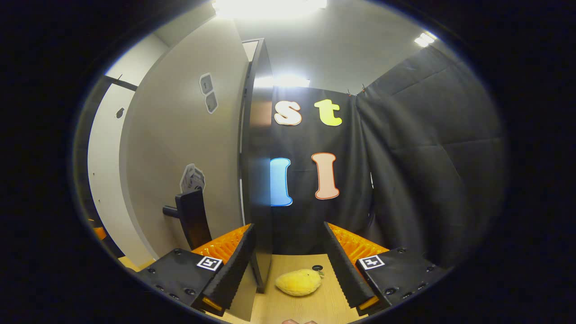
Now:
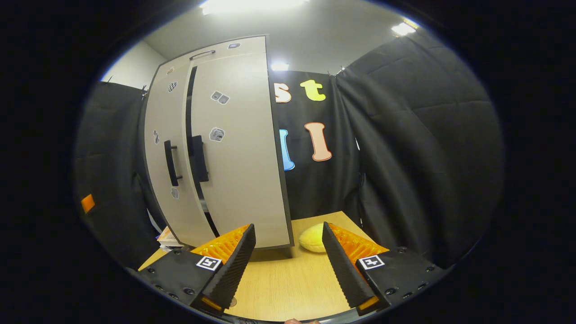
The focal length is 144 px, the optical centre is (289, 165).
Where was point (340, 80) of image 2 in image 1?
[361, 102]
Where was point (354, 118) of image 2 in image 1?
[372, 149]
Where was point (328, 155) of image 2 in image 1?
[335, 192]
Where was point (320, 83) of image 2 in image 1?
[337, 104]
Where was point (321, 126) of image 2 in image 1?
[331, 157]
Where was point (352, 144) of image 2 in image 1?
[365, 181]
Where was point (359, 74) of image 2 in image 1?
[383, 94]
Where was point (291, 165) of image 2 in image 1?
[288, 201]
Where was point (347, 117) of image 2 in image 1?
[364, 147]
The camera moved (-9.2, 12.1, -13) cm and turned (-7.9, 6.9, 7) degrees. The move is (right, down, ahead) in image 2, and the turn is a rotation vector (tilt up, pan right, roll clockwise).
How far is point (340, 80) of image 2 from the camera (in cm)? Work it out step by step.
Same point in image 1: (361, 102)
Lens distortion: too large to triangulate
Estimated depth ≈ 104.8 cm
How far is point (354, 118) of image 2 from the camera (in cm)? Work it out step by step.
Same point in image 1: (372, 149)
Lens distortion: too large to triangulate
Estimated depth ≈ 98.1 cm
